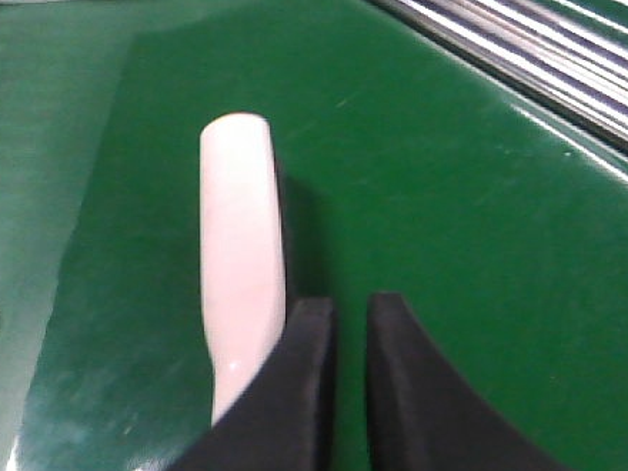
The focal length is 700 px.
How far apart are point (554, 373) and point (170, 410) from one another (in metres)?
0.18

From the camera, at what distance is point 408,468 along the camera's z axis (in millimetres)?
72

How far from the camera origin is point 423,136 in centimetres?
43.8

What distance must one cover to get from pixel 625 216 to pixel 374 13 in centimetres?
24.2

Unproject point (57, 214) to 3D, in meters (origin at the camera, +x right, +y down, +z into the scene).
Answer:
(-0.152, -0.013, 0.429)

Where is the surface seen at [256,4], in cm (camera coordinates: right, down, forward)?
(-4.5, -17.9, 53.6)

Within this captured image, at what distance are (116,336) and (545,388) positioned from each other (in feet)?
0.71

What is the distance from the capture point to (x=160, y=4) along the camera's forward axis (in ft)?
1.79

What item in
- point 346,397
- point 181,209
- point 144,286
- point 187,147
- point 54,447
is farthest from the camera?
point 187,147

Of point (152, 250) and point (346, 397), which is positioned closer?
point (346, 397)

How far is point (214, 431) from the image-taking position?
8.1 centimetres

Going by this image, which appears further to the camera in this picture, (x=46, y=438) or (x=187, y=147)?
(x=187, y=147)

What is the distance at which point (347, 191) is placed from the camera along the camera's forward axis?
0.42m

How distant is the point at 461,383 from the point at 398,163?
1.080ft

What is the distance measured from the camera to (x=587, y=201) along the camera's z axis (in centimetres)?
39.3

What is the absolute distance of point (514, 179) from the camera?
0.41 meters

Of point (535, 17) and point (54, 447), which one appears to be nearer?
point (54, 447)

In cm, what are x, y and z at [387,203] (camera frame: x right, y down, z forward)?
(4.3, -1.9, 40.9)

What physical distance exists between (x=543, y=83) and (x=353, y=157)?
0.457 feet

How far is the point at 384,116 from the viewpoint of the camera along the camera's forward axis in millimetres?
451

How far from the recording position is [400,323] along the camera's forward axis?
11.5cm

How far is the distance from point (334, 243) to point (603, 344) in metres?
0.15

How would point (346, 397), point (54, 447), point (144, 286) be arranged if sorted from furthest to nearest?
point (144, 286), point (54, 447), point (346, 397)
